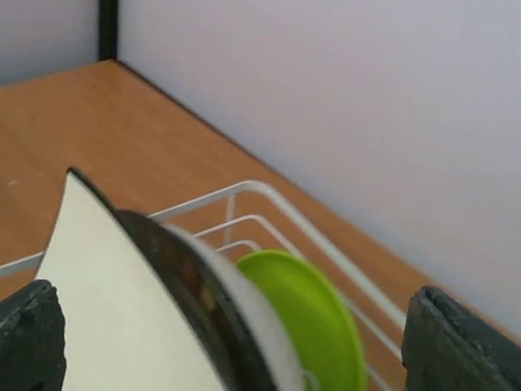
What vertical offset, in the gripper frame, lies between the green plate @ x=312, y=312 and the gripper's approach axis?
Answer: Nudge it 8.3 inches down.
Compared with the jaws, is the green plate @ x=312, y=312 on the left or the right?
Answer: Right, as far as I can tell.
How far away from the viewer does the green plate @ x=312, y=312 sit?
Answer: It's roughly 14.3 inches from the lens.
